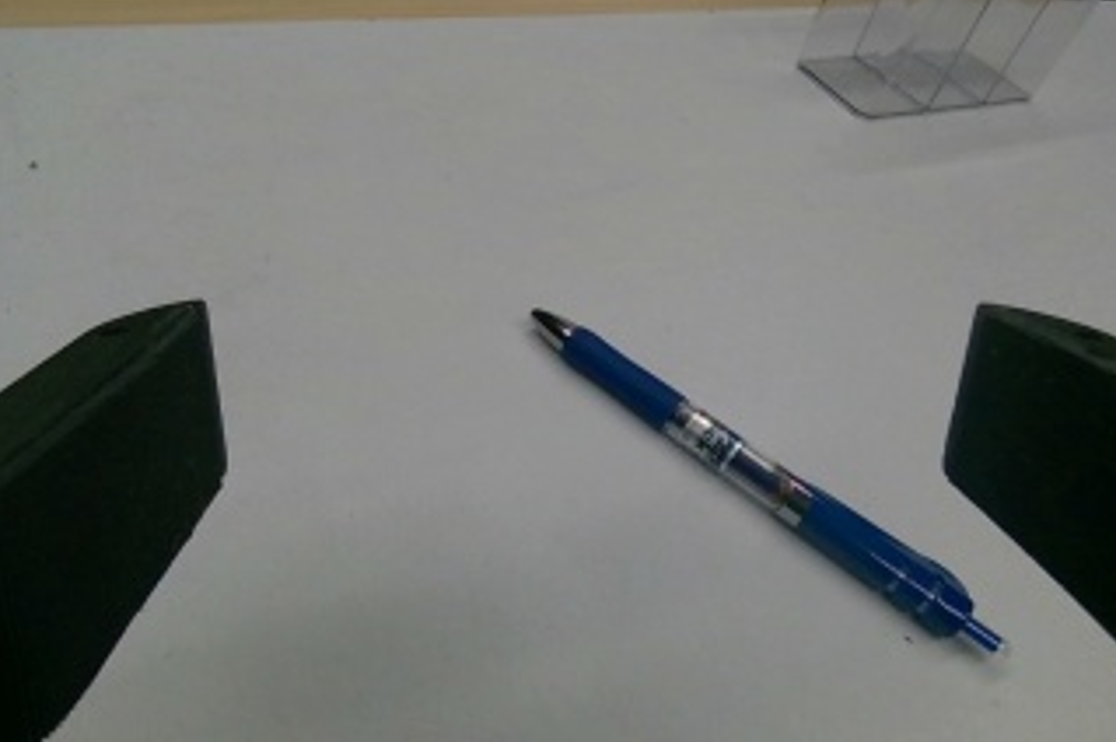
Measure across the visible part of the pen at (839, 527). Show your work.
Actual span: about 14.8 cm
Endpoints: (547, 311), (1003, 649)
Apparent span = sqrt((1003 - 547)^2 + (649 - 311)^2) = 568 px
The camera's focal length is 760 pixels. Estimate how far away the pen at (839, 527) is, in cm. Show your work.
Depth = focal length * actual span / apparent span = 760 * 14.8 / 568 = 19.8 cm
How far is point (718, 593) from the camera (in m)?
0.19
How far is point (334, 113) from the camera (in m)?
0.32
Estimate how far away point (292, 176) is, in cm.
28.1
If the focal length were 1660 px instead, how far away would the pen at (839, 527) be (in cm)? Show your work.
Depth = focal length * actual span / apparent span = 1660 * 14.8 / 568 = 43.3 cm
